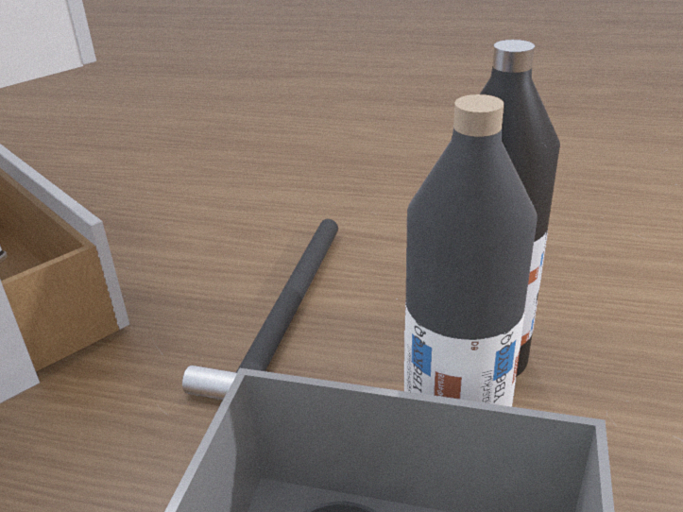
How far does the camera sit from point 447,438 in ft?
1.629

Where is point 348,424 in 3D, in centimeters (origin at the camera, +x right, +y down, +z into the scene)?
(0.5, 12.6, 51.3)

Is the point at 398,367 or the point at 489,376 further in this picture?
the point at 398,367

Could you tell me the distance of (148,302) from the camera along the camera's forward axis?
2.596 ft

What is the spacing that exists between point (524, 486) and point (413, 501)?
0.296 feet

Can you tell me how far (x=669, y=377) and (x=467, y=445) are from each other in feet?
0.909

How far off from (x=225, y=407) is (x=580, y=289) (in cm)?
46.7

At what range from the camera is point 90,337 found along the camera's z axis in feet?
2.363

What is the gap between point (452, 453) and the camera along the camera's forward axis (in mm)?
504

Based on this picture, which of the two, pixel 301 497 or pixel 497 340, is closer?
pixel 497 340

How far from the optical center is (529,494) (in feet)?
1.667

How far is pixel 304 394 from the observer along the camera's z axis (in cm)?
50.6

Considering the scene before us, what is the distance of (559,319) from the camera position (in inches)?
29.03

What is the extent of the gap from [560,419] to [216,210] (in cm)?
62.6

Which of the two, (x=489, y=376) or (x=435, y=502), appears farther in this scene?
(x=435, y=502)

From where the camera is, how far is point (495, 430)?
48.1 centimetres

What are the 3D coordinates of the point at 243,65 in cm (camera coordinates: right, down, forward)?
(-21.6, -41.9, 150.9)

